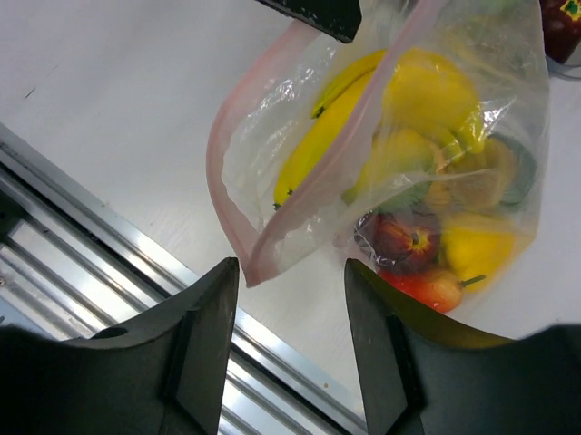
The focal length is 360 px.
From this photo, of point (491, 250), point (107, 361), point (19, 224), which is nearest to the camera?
point (107, 361)

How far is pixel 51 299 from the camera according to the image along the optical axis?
347mm

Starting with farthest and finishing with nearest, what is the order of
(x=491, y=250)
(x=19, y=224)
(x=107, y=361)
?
(x=19, y=224)
(x=491, y=250)
(x=107, y=361)

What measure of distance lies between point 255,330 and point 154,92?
265 millimetres

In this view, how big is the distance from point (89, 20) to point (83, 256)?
0.249m

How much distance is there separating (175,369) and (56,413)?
3.2cm

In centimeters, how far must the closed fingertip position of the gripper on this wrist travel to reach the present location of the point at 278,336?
22.6

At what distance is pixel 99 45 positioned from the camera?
0.369 meters

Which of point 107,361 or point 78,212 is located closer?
point 107,361

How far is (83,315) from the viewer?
1.139 feet

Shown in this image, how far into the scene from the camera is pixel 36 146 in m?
0.359

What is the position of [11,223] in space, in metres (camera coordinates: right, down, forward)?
(-0.280, 0.002, 0.348)

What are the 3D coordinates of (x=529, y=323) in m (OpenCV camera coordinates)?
(0.243, 0.106, 0.363)

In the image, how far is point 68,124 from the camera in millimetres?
362

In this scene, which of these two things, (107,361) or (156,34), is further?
(156,34)

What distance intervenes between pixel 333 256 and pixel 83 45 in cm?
34.2

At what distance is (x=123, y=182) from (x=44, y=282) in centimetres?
12.5

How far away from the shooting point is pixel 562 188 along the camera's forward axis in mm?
376

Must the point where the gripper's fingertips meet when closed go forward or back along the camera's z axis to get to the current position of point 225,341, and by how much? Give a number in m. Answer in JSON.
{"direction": "back", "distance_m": 0.024}

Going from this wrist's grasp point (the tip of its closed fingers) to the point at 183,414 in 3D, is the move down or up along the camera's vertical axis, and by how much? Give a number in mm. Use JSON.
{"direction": "down", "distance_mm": 25}

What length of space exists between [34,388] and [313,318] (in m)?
0.330

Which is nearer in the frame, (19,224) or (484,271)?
(484,271)

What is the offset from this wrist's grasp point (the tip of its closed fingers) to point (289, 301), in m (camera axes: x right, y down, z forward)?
(-0.003, 0.061, 0.207)

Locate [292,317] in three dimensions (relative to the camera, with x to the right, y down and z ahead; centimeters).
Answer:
(-0.1, 9.6, 35.5)

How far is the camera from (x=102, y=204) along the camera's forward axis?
35.7 centimetres

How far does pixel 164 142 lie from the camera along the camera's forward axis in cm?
36.4

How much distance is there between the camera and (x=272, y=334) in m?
0.353
